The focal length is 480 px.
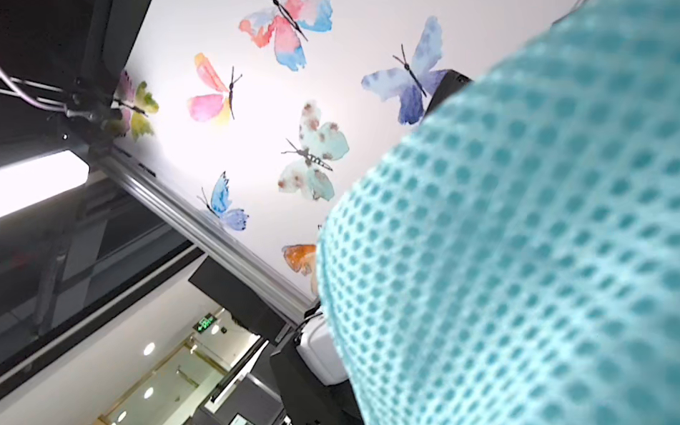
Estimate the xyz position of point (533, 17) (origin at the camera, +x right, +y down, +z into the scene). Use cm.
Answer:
(24.7, -23.0, 58.1)

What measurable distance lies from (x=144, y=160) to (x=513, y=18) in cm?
65.5

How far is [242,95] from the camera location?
2.633ft

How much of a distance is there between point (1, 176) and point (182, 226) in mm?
248

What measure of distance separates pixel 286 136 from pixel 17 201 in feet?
1.226

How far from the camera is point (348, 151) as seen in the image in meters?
0.757

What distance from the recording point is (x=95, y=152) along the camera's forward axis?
33.40 inches

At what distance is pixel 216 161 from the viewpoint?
0.855 meters

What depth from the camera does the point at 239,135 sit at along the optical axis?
825mm

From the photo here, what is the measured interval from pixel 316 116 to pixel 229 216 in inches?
9.40

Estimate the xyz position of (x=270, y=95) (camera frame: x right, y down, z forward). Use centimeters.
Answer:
(-10.1, -17.0, 78.3)

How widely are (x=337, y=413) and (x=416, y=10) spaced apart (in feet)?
1.603

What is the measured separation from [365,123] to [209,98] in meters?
0.267

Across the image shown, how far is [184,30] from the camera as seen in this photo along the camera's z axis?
80.7cm

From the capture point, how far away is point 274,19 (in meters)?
0.743

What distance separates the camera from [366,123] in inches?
28.85

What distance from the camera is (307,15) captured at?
719 millimetres

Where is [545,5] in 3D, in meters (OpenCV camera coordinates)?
(0.257, -0.241, 0.570)
